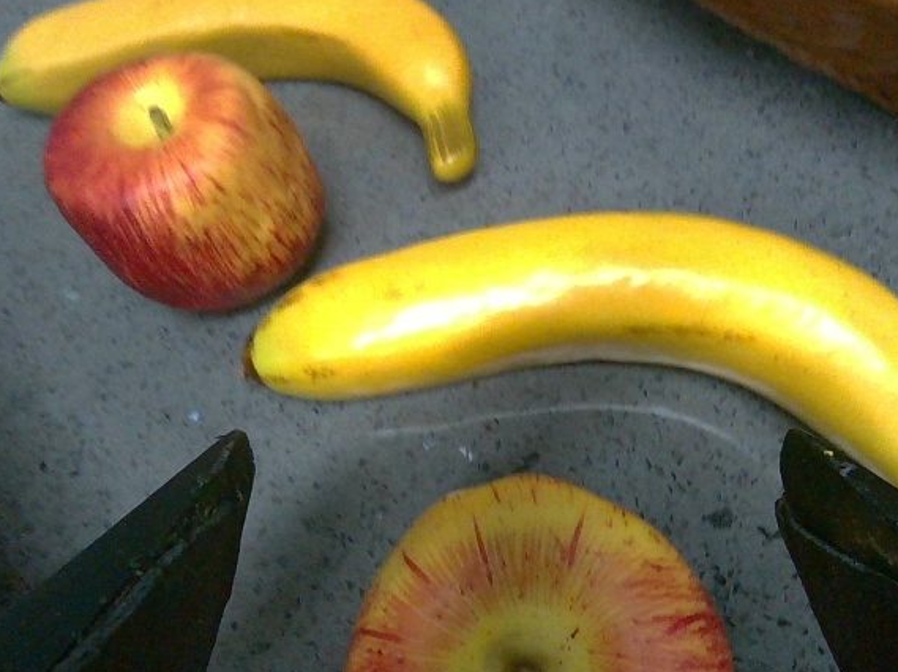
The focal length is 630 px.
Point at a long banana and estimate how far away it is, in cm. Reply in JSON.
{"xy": [608, 308], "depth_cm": 15.7}
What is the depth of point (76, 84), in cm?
23.1
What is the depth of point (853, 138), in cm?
21.6
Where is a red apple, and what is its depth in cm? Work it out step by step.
Pixel: (535, 601)
Edge pixels: (377, 575), (695, 575)
Apparent size = 695 − 377 = 318 px
Physical size ≈ 5.4 cm
Depth = focal length × physical size / apparent size = 630 × 5.4 / 318 = 10.7 cm
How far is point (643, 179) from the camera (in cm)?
21.4
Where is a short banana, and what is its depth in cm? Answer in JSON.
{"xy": [245, 22], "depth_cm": 22.5}
